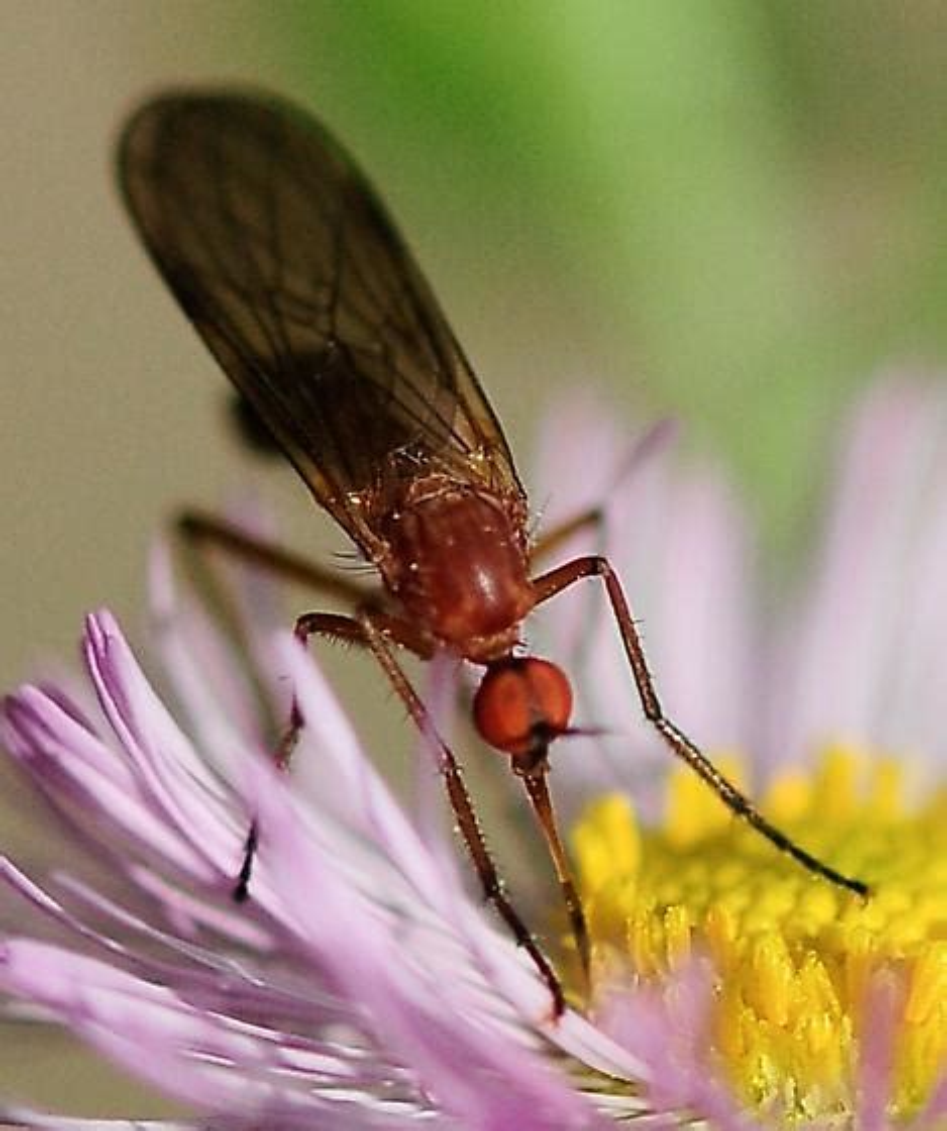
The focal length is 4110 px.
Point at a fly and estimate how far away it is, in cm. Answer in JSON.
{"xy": [378, 439], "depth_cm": 4.2}
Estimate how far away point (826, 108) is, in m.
0.056
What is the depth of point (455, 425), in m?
0.043
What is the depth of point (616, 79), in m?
0.052
